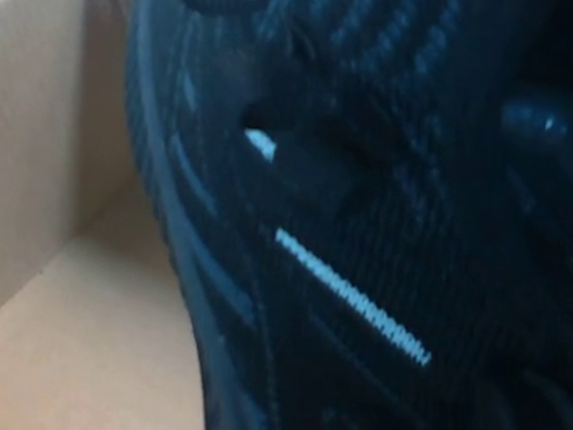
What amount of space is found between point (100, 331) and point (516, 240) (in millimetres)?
323

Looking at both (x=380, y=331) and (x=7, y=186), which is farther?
(x=7, y=186)

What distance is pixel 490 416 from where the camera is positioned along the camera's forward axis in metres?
0.105

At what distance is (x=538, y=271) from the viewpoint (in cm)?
11.3

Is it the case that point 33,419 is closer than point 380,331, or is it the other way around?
point 380,331

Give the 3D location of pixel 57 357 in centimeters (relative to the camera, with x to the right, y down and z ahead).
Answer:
(-9.6, 6.0, 41.0)

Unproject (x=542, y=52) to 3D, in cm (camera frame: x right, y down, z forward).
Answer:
(2.5, -1.6, 9.9)

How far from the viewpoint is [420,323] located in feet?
0.372

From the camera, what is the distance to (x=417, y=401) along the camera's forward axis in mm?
114

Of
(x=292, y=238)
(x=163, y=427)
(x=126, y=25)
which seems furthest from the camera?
(x=126, y=25)

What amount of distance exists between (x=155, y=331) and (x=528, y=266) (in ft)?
1.015

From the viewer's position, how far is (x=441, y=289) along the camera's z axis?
0.112m

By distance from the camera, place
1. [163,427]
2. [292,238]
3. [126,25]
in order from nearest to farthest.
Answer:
[292,238] → [163,427] → [126,25]

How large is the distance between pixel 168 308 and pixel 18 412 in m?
0.074

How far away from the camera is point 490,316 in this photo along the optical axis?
11.1 centimetres

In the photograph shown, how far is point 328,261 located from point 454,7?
0.105 ft

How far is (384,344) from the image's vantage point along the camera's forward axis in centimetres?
11.5

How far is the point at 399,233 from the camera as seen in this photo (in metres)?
0.113

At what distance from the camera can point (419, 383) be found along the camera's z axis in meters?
0.114

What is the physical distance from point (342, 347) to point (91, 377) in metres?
0.303

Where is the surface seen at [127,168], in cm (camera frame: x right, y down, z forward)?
(-7.4, -2.2, 45.8)

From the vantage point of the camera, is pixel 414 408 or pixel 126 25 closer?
pixel 414 408
